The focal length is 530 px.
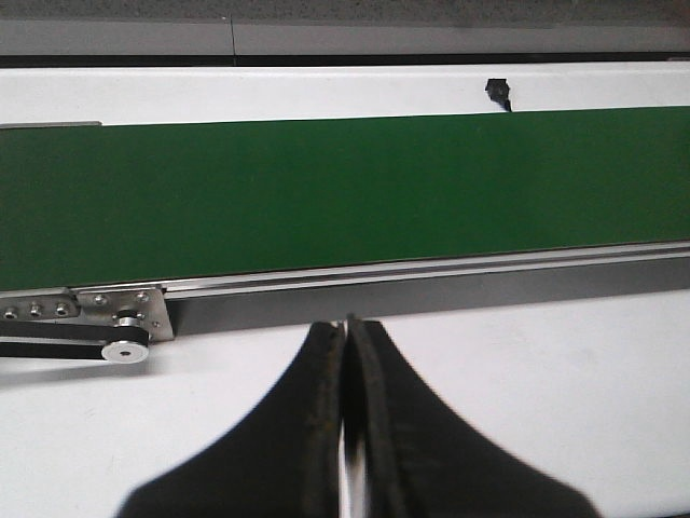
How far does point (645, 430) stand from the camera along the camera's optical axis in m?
0.367

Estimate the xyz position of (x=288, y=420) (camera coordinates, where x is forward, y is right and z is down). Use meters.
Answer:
(0.078, -0.008, 0.027)

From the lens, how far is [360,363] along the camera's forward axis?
0.328 feet

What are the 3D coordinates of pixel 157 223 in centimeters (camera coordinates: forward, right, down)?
(35.8, -12.7, -0.8)

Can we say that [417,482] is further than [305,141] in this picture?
No

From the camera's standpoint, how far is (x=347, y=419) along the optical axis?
109 millimetres

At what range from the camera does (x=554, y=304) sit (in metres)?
0.427

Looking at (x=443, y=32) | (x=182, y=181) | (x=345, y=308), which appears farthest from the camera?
(x=443, y=32)

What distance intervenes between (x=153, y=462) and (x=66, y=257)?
0.138 meters

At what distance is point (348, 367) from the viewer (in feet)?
0.370

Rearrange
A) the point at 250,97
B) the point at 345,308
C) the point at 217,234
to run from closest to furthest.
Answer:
the point at 217,234, the point at 345,308, the point at 250,97

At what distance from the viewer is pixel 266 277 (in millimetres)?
341

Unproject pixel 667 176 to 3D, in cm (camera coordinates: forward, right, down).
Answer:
(42.7, 25.8, -4.7)

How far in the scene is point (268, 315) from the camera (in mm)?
400

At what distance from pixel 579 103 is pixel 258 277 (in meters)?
0.451

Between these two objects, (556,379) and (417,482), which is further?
(556,379)

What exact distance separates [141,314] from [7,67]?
1.243 feet

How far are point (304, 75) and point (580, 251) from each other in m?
0.357

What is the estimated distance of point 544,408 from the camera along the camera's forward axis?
0.372 m

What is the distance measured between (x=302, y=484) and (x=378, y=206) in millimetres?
328

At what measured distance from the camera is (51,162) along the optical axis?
0.384 meters

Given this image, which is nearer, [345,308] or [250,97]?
[345,308]

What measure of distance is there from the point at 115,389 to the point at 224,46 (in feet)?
1.253
